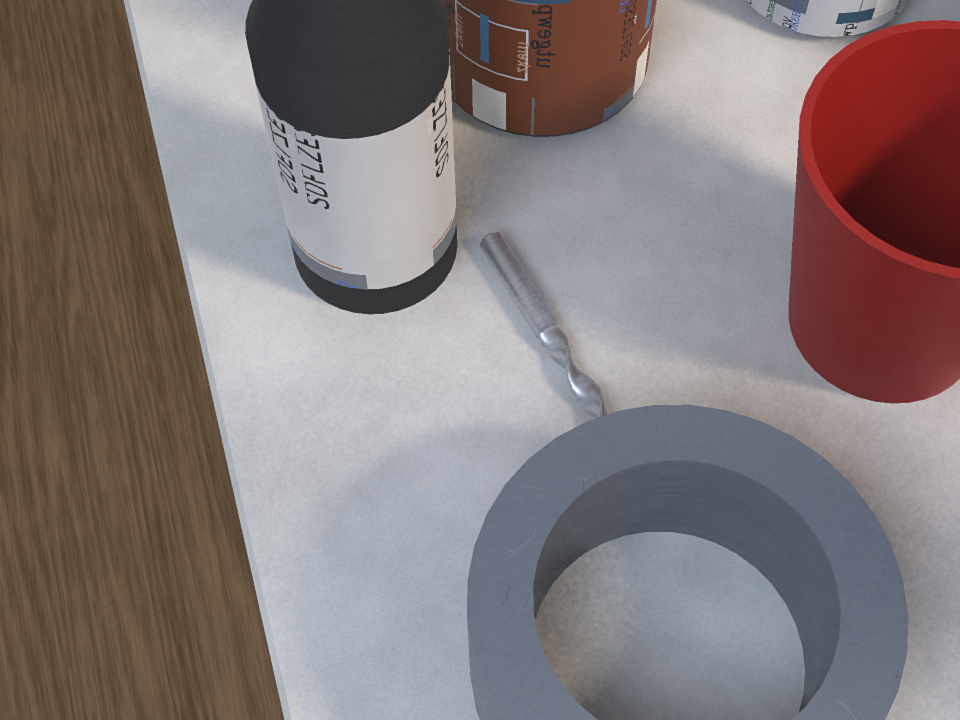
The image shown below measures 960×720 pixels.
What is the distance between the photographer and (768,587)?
414 millimetres

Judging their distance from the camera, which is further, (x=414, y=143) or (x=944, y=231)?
(x=944, y=231)

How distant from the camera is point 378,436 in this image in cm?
43.8

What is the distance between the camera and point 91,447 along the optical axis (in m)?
1.367

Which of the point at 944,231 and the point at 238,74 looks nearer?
the point at 944,231

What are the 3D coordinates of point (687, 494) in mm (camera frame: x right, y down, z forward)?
(57, 37, 399)

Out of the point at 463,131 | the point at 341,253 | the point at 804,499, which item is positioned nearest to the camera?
the point at 804,499

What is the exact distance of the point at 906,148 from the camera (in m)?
0.433

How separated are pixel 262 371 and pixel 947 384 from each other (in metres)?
0.207

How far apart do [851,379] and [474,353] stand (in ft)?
0.373

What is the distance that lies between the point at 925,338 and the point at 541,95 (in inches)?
5.83

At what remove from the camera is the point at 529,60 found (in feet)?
1.493

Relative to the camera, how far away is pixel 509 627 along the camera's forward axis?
0.359 meters

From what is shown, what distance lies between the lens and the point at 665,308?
459 mm

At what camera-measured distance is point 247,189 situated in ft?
1.587

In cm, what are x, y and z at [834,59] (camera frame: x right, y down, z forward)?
(9.5, -8.1, 39.3)

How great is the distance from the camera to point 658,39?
20.21 inches

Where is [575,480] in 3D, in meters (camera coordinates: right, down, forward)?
(0.025, 0.031, 0.378)

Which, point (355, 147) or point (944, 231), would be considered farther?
point (944, 231)

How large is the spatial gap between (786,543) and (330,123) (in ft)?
0.536

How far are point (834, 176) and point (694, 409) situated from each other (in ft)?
0.307

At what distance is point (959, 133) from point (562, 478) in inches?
6.27

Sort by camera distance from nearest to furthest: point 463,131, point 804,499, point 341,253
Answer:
point 804,499
point 341,253
point 463,131
